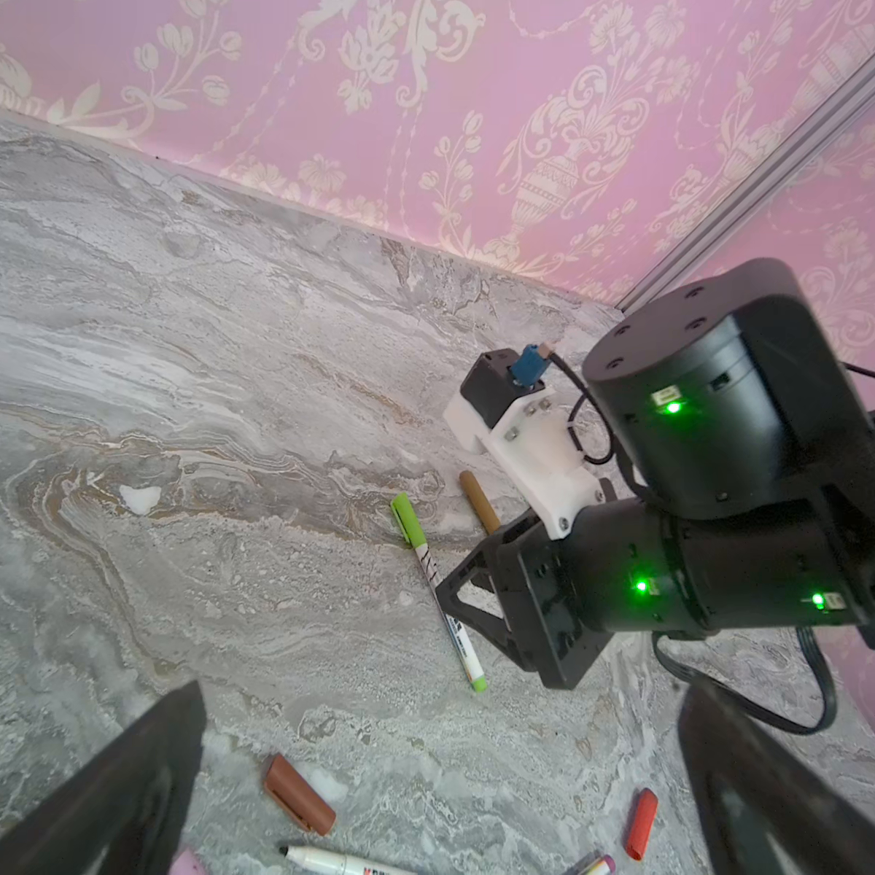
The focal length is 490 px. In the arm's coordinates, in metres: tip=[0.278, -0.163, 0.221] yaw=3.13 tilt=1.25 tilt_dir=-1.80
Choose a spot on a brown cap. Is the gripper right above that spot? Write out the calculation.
Brown cap: pixel (300, 793)
Where the gripper would land: (206, 812)
Gap right in the image ≈ 0.040 m
Gap up in the image ≈ 0.007 m
Image right, in the arm's axes = (cos(yaw), sin(yaw)) = (cos(3.13), sin(3.13)) = (-1.000, 0.012)
Image up, in the arm's axes = (-sin(yaw), cos(yaw)) = (-0.012, -1.000)
Move = gap right · image right + gap up · image up = 0.040 · (-1.000, 0.012) + 0.007 · (-0.012, -1.000) = (-0.040, -0.007) m
Target = tip + move = (0.278, -0.163) + (-0.040, -0.007) = (0.238, -0.170) m
Length of the move = √((-0.040)² + (-0.007)²) = 0.041 m
Lined up (within 0.02 m)? 0.041 ≥ 0.02, so no
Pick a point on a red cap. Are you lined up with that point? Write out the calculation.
Red cap: pixel (639, 825)
Where the gripper would land: (206, 812)
Gap right in the image ≈ 0.281 m
Gap up in the image ≈ 0.003 m
Image right, in the arm's axes = (cos(yaw), sin(yaw)) = (cos(3.13), sin(3.13)) = (-1.000, 0.012)
Image up, in the arm's axes = (-sin(yaw), cos(yaw)) = (-0.012, -1.000)
Move = gap right · image right + gap up · image up = 0.281 · (-1.000, 0.012) + 0.003 · (-0.012, -1.000) = (-0.281, 0.000) m
Target = tip + move = (0.278, -0.163) + (-0.281, 0.000) = (-0.003, -0.163) m
Length of the move = √((-0.281)² + 0.000²) = 0.281 m
Lined up (within 0.02 m)? 0.281 ≥ 0.02, so no
